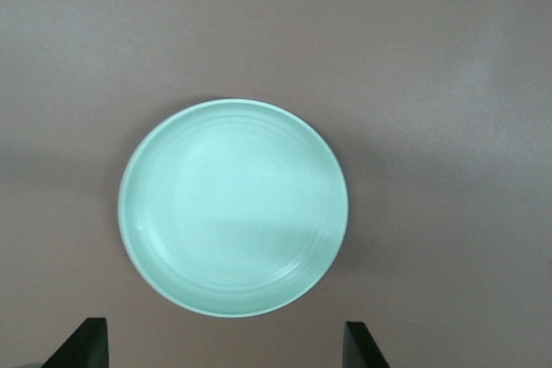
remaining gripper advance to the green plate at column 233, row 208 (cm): 21.1
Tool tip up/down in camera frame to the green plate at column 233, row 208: up
